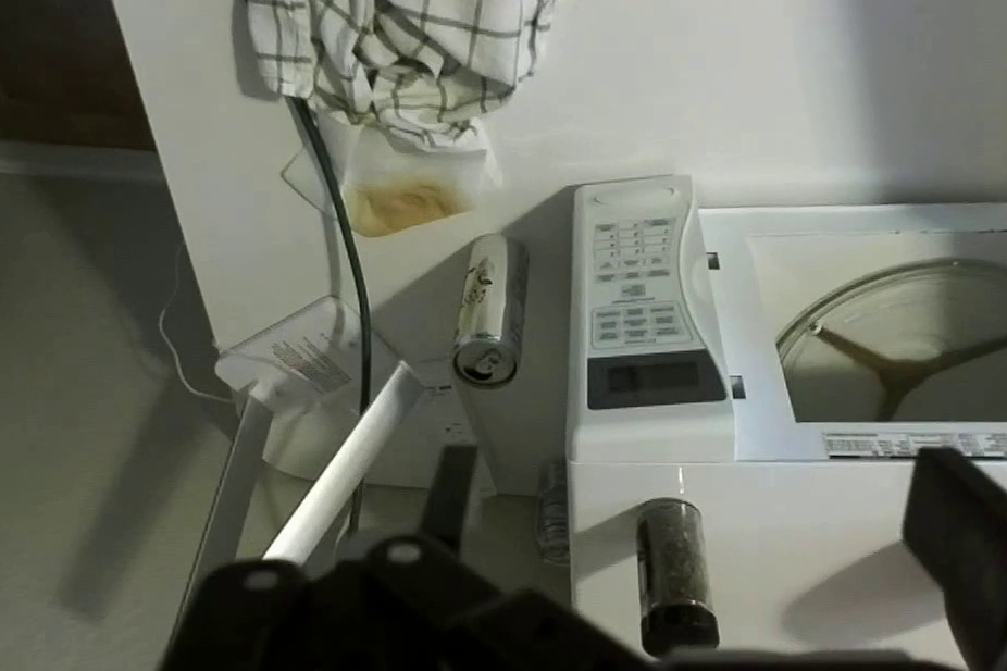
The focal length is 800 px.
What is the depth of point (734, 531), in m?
0.529
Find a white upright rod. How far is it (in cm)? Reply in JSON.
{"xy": [347, 468], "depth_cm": 66.0}
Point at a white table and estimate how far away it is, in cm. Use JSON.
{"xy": [707, 98], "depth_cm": 63.9}
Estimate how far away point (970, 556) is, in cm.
13.7
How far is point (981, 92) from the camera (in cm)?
62.4
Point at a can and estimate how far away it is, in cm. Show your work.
Pixel: (493, 309)
Edge pixels: (460, 307), (524, 314)
Size in the image = √((524 - 460)² + (314 - 307)²) = 64 px
True size ≈ 5.4 cm
Distance = focal length · true size / size in the image = 800 · 5.4 / 64 = 67.5 cm
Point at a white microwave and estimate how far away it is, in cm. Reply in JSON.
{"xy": [647, 431], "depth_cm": 47.3}
